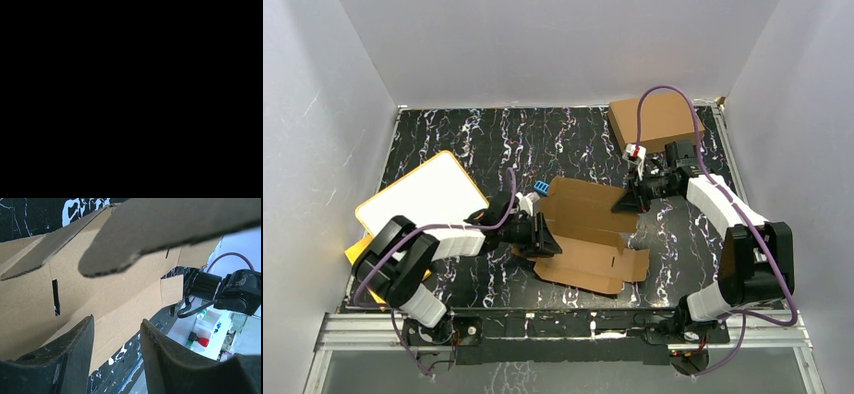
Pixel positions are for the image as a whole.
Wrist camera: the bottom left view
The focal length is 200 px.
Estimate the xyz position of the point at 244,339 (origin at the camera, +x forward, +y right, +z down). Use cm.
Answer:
(287.9, 163.8, 63.0)

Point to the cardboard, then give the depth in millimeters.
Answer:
(23,306), 114 millimeters

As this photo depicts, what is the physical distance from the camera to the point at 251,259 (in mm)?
658

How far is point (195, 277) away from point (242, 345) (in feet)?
9.753

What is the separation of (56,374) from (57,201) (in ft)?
0.322

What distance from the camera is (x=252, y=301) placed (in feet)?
1.263

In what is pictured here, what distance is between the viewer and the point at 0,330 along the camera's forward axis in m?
0.106

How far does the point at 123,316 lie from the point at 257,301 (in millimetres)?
293

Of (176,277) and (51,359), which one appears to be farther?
(176,277)

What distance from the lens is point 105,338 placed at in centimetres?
20.9

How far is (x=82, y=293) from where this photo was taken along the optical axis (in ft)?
0.495

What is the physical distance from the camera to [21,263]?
10.2 centimetres

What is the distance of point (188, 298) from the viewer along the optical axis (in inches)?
18.70

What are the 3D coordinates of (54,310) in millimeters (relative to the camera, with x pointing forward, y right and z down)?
(136, -55, 11)

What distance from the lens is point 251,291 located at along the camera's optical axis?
380 mm

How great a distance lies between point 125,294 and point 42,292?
0.332 ft

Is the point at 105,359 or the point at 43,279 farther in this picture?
the point at 105,359

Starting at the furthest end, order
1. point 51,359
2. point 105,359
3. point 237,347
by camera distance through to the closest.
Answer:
point 237,347 > point 105,359 > point 51,359
